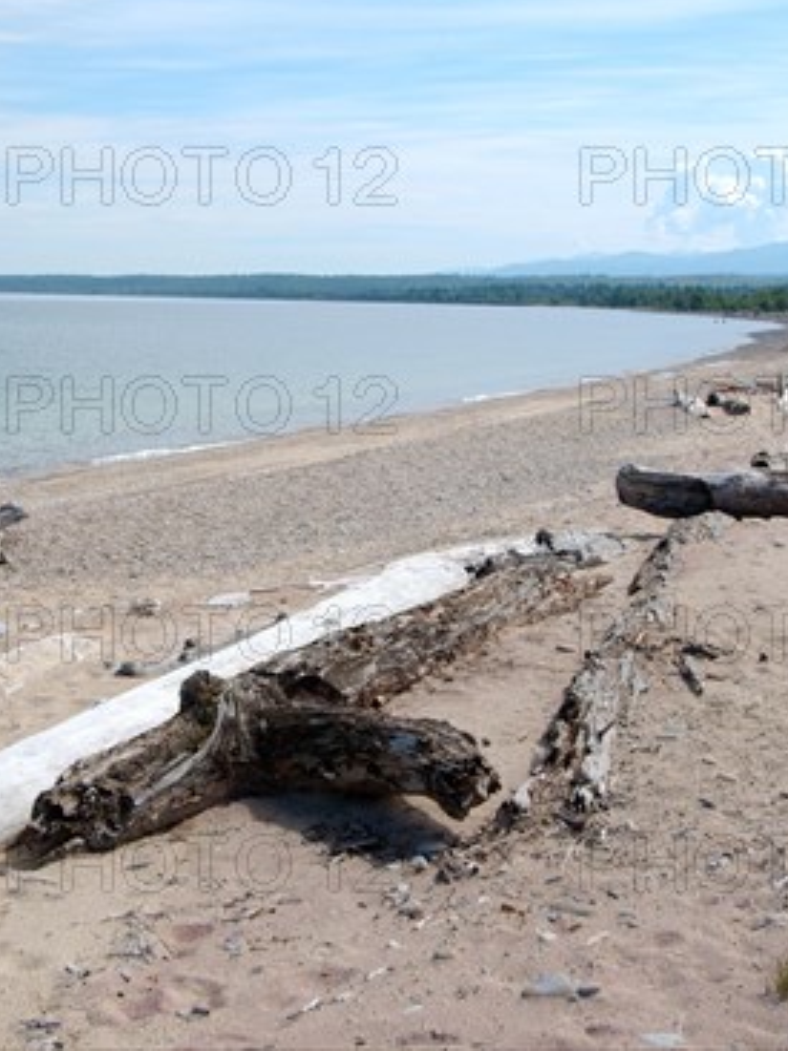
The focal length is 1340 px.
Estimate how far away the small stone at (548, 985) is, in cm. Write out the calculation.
Edges: (521, 989), (583, 992)
True size ~ 22.5 cm
Apparent size = sqrt((583 - 521)**2 + (992 - 989)**2) = 62 px
Distance = focal length * true size / apparent size = 1340 * 22.5 / 62 = 486.3 cm
